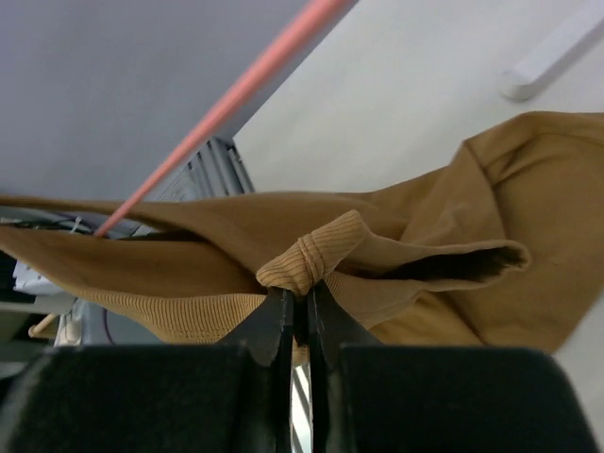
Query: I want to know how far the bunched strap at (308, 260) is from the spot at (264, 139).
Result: around 0.509 m
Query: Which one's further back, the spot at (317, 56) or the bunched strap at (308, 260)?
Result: the spot at (317, 56)
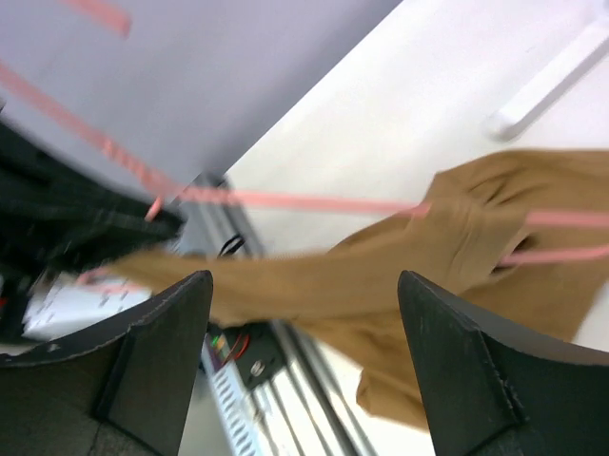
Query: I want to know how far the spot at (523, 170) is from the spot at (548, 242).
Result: around 0.083 m
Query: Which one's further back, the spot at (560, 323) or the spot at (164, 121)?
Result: the spot at (164, 121)
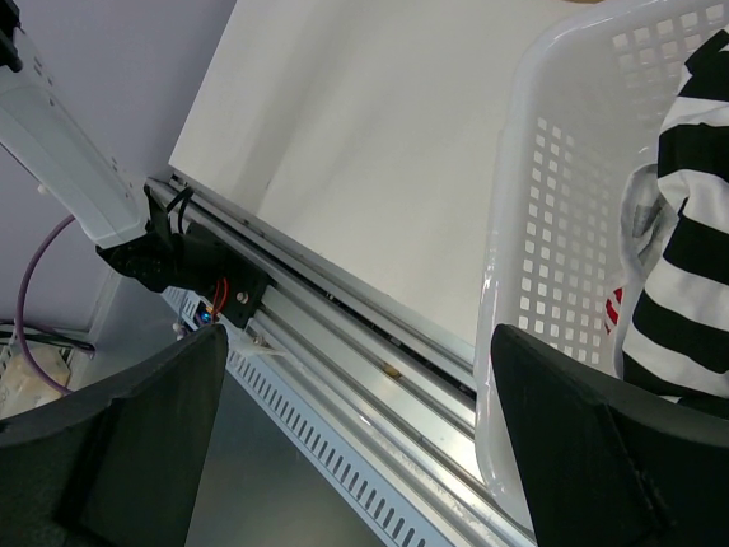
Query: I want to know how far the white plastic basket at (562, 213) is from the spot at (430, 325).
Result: around 0.155 m
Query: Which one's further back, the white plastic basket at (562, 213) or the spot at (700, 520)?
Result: the white plastic basket at (562, 213)
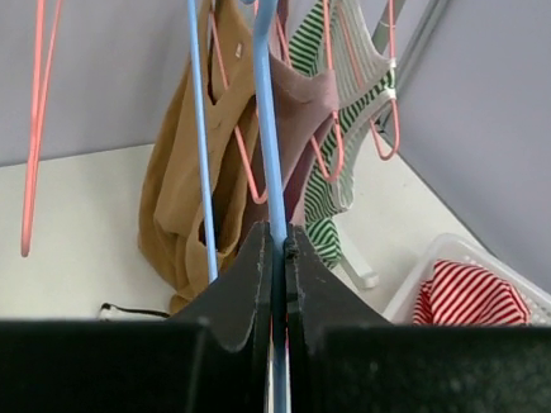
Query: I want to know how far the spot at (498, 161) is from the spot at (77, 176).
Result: around 0.747 m
